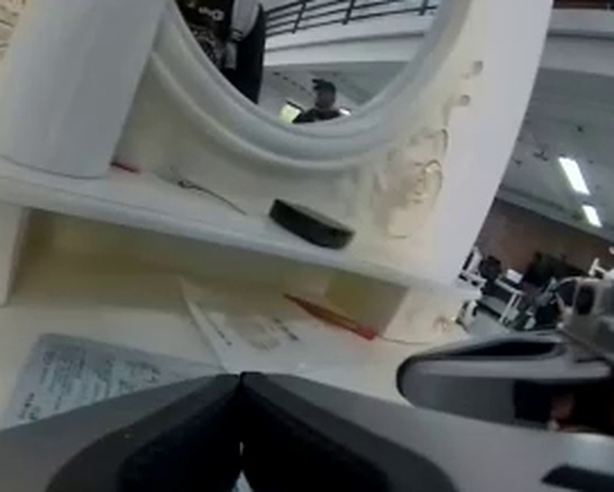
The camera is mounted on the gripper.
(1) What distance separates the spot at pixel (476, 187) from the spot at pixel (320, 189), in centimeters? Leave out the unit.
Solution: 42
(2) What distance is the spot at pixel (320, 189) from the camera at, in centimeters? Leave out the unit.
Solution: 40
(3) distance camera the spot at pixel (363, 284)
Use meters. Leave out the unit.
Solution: 0.44
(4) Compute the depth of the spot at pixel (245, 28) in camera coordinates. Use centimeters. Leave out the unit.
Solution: 66
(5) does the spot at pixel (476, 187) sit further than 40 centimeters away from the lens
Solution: yes
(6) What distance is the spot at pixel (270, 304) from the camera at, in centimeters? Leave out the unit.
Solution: 36
